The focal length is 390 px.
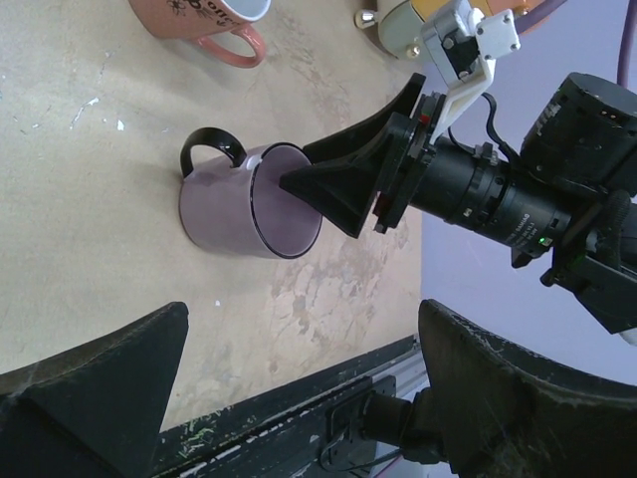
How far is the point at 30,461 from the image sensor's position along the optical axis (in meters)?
0.07

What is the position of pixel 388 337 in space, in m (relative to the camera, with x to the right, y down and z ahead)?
(0.111, 0.161, 0.658)

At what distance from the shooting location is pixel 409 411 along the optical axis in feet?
1.70

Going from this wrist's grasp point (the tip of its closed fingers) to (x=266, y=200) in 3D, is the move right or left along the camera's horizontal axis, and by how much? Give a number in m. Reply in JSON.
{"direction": "left", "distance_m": 0.037}

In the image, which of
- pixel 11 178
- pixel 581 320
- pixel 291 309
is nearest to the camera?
pixel 11 178

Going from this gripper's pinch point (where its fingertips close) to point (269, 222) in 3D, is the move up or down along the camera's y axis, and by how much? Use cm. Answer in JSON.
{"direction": "up", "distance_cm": 4.0}

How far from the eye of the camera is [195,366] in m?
0.33

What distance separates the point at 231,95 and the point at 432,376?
12.66 inches

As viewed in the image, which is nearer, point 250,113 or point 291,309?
point 250,113

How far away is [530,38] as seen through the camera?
732 mm

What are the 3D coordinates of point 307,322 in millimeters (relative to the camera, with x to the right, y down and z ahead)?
(-20, 95, 462)

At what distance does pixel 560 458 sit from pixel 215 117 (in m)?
0.35

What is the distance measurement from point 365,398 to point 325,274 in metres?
0.20

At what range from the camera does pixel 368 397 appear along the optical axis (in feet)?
1.83

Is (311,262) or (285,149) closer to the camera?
(285,149)

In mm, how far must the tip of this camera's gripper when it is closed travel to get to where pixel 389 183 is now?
139

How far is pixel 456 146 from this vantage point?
27.6 centimetres

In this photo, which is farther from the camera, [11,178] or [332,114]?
[332,114]

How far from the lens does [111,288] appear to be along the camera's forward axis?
0.27 meters

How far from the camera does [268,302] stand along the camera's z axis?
1.331ft

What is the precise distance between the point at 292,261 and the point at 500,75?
0.61 metres

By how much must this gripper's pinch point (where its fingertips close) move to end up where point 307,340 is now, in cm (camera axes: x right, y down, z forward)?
(-1.1, 9.2, 31.4)

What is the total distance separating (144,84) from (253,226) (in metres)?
0.14

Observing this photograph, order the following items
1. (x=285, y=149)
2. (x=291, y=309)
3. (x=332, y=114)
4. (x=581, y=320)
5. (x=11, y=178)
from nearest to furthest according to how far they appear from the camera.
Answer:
(x=11, y=178)
(x=285, y=149)
(x=291, y=309)
(x=332, y=114)
(x=581, y=320)

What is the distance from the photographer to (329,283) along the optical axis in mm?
505

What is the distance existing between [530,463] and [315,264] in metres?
0.41

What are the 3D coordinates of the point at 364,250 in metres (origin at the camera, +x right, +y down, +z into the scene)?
(0.062, 0.012, 0.586)
